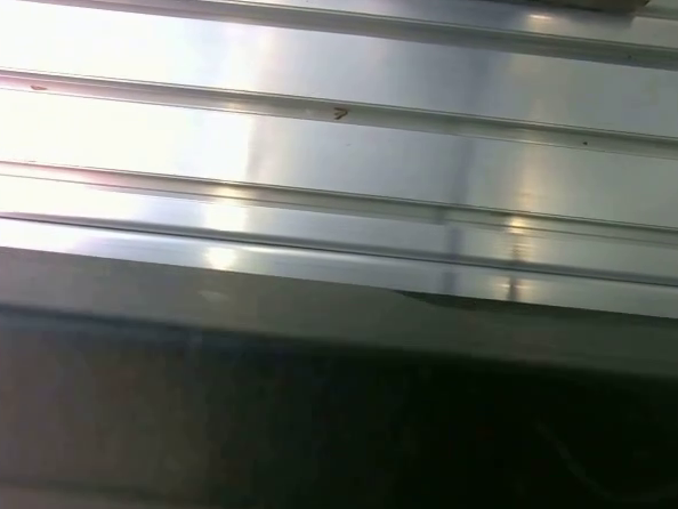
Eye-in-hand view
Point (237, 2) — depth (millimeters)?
It's about 207 millimeters away.
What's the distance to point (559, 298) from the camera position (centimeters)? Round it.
The depth is 20 centimeters.
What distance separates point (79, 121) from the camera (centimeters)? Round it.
Close to 21 centimeters.
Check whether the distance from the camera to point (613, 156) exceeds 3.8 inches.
yes
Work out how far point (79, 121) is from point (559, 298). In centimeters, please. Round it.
They're about 23 centimeters apart.
